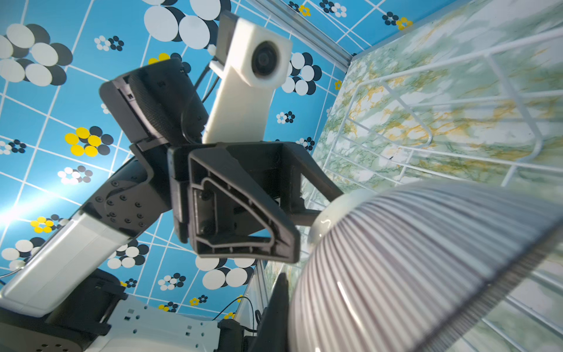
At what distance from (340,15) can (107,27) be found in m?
0.593

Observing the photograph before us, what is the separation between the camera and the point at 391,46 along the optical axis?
1.486 ft

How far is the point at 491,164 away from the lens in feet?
0.699

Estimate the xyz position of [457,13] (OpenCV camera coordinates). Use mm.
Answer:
(259, -241, 320)

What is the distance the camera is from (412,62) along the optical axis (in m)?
0.373

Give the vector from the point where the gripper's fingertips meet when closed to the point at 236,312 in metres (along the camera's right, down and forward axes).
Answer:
(-0.237, 0.468, 0.670)

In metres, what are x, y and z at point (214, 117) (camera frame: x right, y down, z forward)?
(-0.058, -0.035, 0.138)

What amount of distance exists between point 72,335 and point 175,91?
356 millimetres

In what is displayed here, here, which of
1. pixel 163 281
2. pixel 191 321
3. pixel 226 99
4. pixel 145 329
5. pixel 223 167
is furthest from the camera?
pixel 163 281

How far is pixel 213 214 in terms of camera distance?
124 millimetres

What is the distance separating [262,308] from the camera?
57.9 centimetres

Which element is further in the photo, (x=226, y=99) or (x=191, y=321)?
(x=191, y=321)

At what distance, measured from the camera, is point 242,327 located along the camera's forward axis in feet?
1.466

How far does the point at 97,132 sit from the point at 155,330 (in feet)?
1.646

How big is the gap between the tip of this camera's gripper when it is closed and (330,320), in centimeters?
4.4

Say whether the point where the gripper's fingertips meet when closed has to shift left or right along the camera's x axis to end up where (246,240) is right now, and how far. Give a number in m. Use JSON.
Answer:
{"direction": "left", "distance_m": 0.027}

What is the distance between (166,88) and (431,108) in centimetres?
34.7

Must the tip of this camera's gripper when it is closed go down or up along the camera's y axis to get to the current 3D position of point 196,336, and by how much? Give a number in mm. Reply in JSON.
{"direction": "down", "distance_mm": 248}

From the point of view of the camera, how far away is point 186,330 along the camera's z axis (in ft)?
1.214

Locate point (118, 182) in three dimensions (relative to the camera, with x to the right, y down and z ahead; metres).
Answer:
(-0.185, 0.011, 0.202)

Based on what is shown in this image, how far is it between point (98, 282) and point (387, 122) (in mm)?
558

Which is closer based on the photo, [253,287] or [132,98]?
[132,98]

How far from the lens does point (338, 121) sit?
0.559 m

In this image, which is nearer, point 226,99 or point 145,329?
point 226,99

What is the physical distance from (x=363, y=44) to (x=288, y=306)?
26.62 inches

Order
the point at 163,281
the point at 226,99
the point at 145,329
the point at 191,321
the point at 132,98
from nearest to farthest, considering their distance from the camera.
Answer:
the point at 226,99 → the point at 132,98 → the point at 145,329 → the point at 191,321 → the point at 163,281

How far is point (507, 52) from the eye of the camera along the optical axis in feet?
0.770
